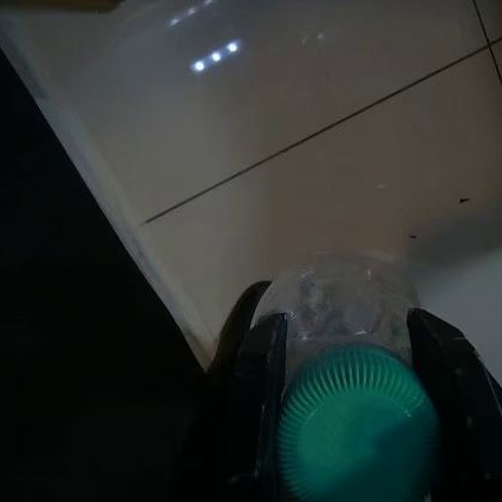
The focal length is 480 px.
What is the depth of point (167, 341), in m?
0.683
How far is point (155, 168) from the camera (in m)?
0.632
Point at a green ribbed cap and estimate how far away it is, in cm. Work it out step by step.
Location: (357, 442)
Edges: (279, 435), (437, 435)
Span in the image = 437 - 279 = 158 px
True span: about 2.5 cm
Distance = focal length * true span / span in the image = 480 * 2.5 / 158 = 7.6 cm
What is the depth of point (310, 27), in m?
0.640
